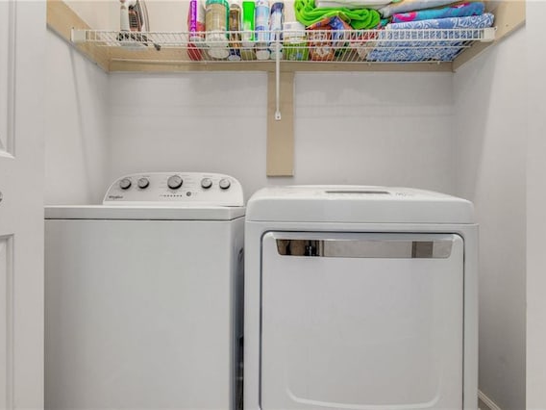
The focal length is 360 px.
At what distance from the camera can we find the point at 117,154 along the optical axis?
180cm

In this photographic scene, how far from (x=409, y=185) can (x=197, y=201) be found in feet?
3.38

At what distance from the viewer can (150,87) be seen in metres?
1.79

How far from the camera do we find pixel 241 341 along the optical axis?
1.28 m

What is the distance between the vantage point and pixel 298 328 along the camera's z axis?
1.05 m

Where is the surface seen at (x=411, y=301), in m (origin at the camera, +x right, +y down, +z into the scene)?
(0.39, 0.27, 1.04)

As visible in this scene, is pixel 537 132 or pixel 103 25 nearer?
pixel 537 132

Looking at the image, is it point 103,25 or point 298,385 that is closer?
point 298,385

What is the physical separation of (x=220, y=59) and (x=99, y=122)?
65 centimetres

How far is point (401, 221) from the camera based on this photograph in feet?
3.38

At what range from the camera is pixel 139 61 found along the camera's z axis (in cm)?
177

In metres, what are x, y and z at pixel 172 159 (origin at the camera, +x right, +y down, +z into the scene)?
(-0.50, -0.23, 1.80)

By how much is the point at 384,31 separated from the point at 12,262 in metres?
1.47

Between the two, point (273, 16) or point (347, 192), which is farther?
point (273, 16)

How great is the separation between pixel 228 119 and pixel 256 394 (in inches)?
48.6

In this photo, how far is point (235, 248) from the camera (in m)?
1.15

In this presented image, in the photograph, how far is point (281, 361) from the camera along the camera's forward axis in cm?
105

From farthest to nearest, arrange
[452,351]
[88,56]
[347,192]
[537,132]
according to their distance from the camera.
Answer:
[88,56] > [347,192] > [452,351] > [537,132]

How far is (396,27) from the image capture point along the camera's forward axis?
57.2 inches

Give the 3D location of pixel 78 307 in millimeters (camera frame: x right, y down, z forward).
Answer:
(-578, 304, 1063)

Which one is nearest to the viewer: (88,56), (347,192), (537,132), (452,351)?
(537,132)

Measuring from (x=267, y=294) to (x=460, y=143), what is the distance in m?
1.25
